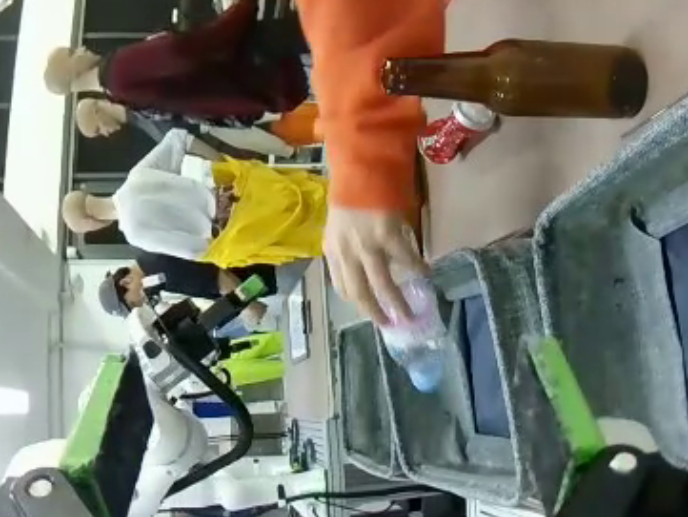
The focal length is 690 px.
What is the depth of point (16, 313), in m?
4.284
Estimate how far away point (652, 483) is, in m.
0.092
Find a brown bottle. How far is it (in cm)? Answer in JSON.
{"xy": [521, 77], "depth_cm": 44.2}
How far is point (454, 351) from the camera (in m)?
0.785
